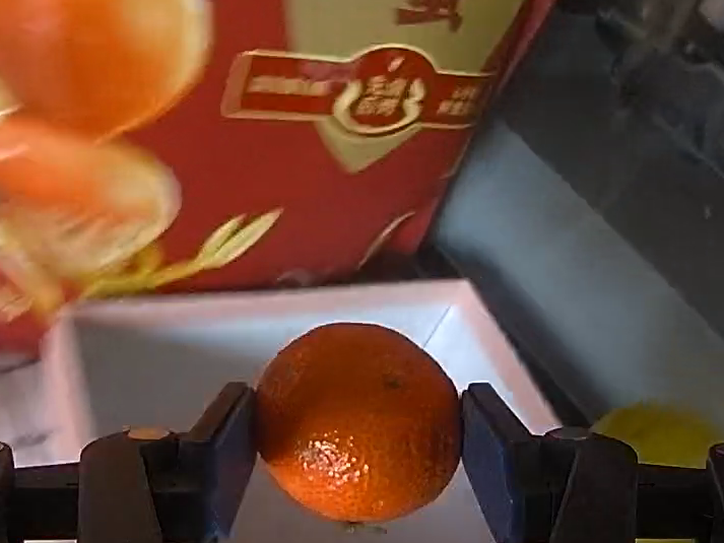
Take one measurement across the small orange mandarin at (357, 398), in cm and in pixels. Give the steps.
Physical size ≈ 3.8 cm
Edges: (357, 323), (357, 524)
Size in the image = 524 - 323 = 201 px
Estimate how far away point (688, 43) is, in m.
0.35
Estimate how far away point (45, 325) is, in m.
0.31
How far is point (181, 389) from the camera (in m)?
0.33
